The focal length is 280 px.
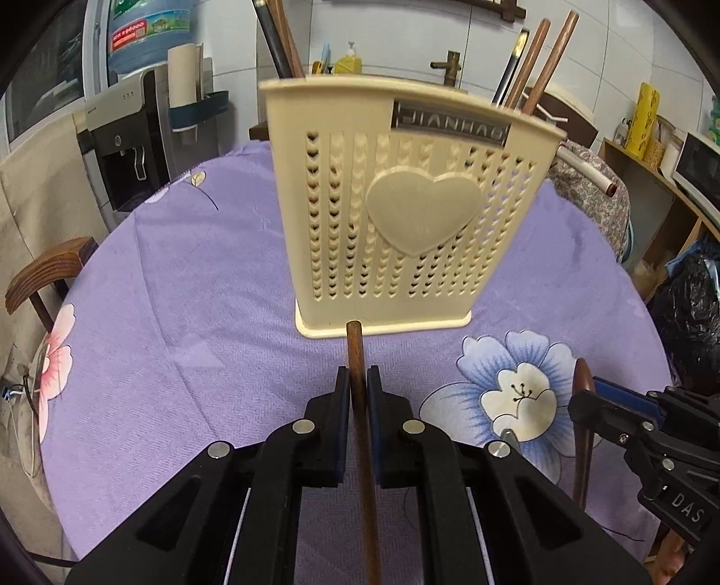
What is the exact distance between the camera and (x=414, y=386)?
0.168 m

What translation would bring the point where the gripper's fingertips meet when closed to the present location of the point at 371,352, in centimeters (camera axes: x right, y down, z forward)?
(0.8, -0.1, 5.2)

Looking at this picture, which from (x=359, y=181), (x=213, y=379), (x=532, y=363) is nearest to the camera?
(x=359, y=181)

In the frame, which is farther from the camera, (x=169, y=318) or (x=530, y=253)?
(x=530, y=253)

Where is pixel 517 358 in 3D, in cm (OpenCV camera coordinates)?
(12.1, 4.3, 18.4)

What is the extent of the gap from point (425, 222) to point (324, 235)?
49mm

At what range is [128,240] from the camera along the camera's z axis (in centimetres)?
24.7

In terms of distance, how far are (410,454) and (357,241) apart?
0.319 feet

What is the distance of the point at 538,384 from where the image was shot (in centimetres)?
16.9

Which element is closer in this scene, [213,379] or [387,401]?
[387,401]

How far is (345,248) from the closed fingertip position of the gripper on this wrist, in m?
0.062

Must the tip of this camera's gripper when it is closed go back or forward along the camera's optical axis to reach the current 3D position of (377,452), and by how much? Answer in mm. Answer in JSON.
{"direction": "back", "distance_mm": 59}

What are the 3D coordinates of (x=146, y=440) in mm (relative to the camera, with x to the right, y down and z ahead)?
(-137, 88, 120)

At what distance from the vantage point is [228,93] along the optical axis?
0.577 metres

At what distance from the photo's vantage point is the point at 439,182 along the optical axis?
108mm

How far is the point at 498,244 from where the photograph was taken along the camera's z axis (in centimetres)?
14.3

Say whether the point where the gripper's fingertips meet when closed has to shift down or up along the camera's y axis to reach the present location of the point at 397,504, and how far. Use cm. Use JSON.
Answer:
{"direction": "down", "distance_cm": 7.3}

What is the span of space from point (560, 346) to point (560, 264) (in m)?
0.131

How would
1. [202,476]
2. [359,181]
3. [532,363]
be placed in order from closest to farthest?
[202,476]
[359,181]
[532,363]

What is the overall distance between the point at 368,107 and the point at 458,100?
35 mm

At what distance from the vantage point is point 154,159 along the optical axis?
0.480 metres

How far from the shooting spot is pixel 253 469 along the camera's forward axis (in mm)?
64

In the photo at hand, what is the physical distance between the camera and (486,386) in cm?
16.9

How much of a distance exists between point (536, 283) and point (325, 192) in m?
0.238

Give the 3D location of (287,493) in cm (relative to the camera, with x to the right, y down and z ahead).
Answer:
(-1.7, 4.6, 5.3)

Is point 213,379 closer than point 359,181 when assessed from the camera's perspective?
No

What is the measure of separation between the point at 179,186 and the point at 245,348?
32.5 cm
